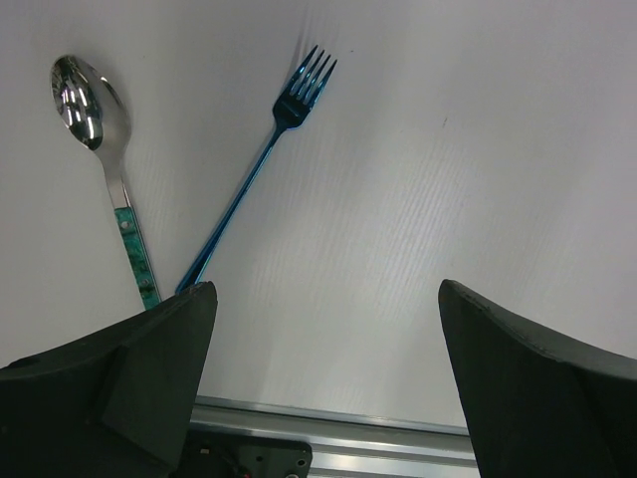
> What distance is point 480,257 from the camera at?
Measured from the camera, point 480,257 is 33 cm away.
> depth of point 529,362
The distance between the lens and point 529,362 is 8 cm.
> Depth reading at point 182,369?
Point 182,369 is at a depth of 12 cm.
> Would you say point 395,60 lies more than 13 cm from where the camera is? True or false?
True
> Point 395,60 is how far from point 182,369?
In the real scene, point 182,369 and point 395,60 are separated by 24 cm, point to point.
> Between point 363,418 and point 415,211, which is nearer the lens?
Comparing point 415,211 with point 363,418, the nearer to the camera is point 415,211.
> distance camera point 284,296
Point 284,296 is at a depth of 32 cm.
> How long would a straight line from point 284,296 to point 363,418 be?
From point 284,296 to point 363,418 it is 15 cm.
